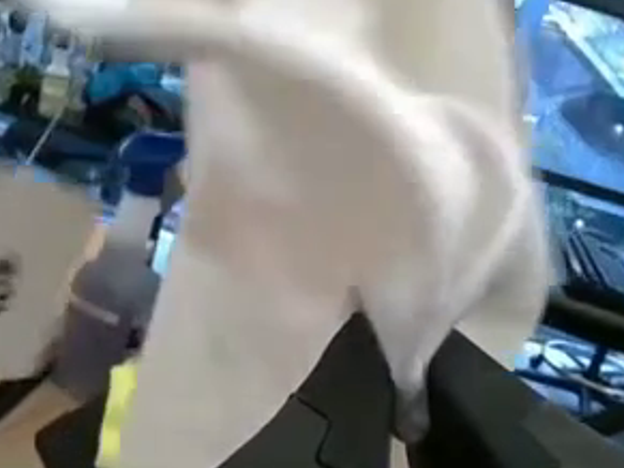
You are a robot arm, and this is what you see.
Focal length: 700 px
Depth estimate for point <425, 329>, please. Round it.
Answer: 9 cm
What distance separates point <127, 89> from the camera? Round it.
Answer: 222 cm
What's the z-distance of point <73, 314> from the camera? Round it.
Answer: 67 cm
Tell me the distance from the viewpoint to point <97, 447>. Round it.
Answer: 48 cm
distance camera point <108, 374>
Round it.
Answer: 67 cm
